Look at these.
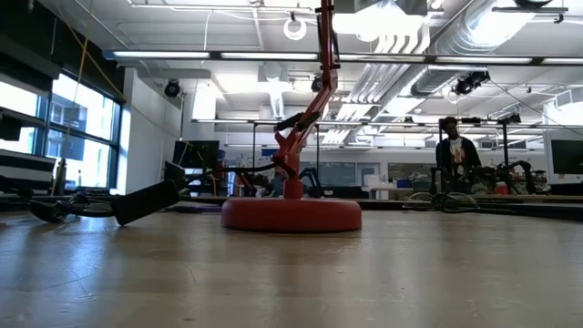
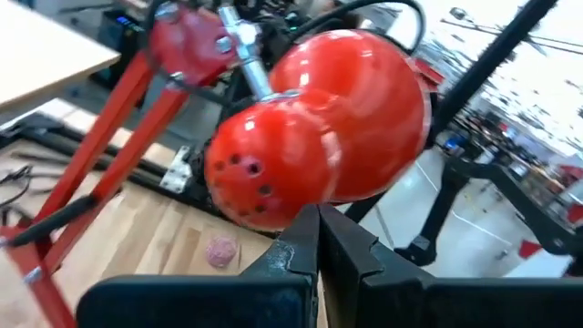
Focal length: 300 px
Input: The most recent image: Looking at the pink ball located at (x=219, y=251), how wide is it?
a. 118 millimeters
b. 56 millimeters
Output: b
